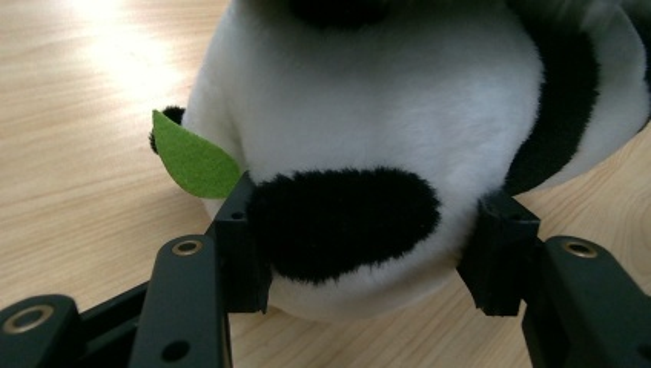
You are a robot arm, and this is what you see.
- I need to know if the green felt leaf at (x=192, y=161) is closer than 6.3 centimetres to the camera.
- nope
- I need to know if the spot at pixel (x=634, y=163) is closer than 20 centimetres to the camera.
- nope
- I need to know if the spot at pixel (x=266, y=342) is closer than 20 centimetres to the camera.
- yep
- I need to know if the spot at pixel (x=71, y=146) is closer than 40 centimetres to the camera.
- yep
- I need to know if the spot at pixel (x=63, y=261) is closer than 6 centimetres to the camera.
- nope
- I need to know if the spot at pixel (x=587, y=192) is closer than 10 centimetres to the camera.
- nope
